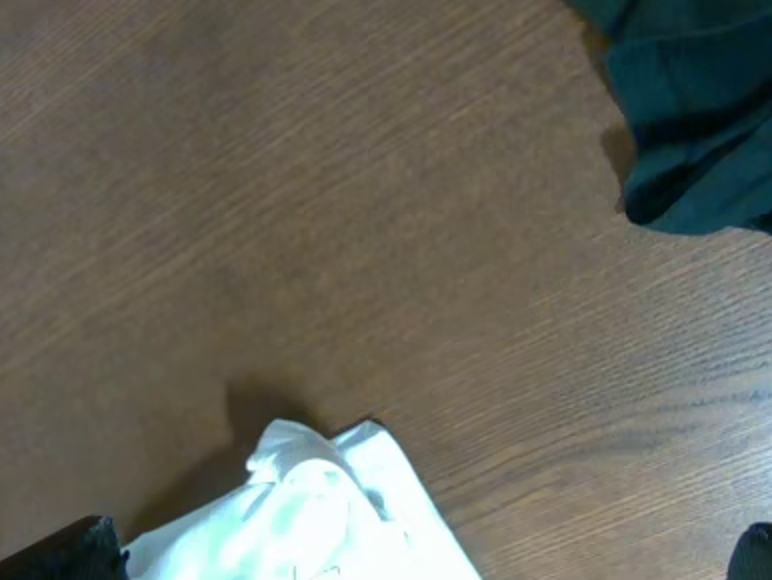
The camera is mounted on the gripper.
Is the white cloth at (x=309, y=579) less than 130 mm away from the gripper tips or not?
no

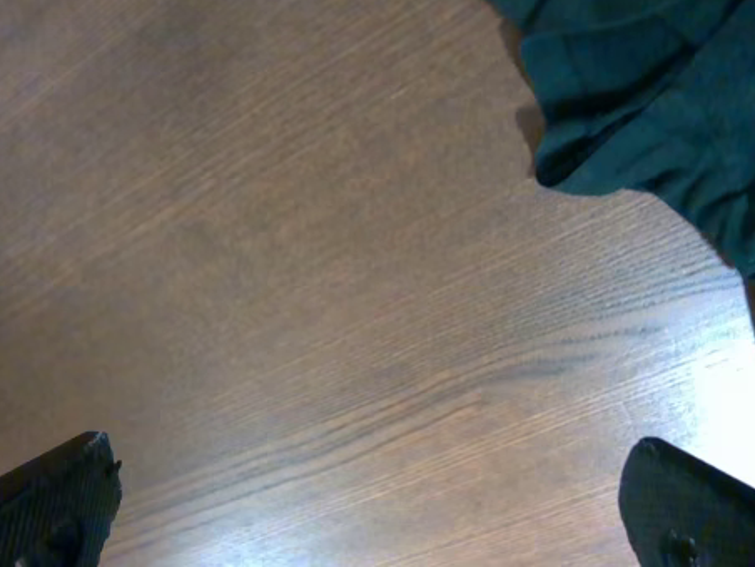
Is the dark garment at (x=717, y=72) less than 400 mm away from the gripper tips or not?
yes

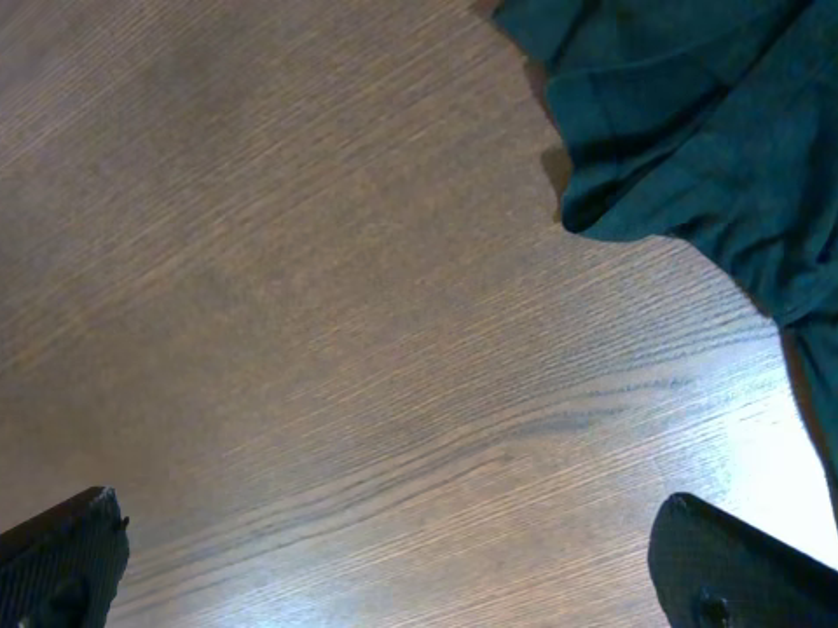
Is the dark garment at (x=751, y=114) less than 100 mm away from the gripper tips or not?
no

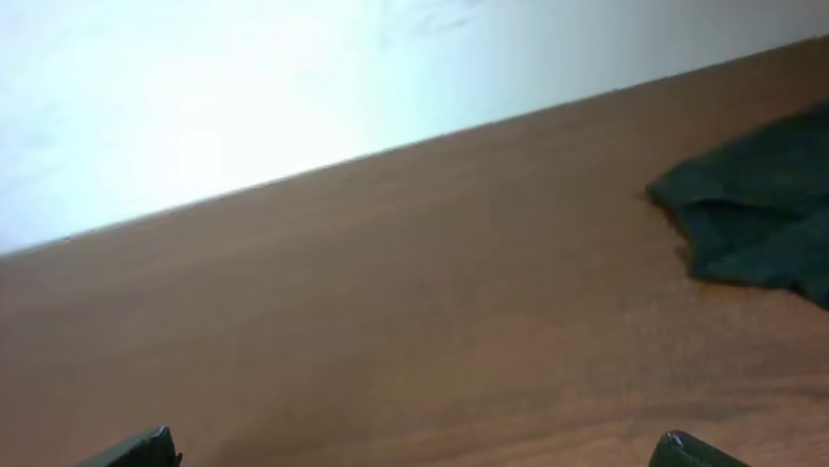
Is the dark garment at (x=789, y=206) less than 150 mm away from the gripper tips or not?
no

